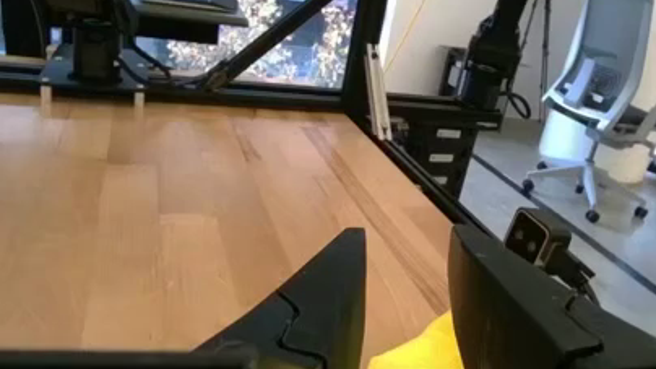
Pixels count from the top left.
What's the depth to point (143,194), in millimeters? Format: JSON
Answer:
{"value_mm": 498}
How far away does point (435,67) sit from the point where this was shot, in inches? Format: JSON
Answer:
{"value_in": 131.2}
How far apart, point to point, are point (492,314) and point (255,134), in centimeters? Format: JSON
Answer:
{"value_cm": 62.7}
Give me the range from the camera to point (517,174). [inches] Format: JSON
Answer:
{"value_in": 106.0}
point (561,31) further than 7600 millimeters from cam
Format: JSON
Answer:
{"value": false}
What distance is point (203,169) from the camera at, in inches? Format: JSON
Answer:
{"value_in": 22.3}
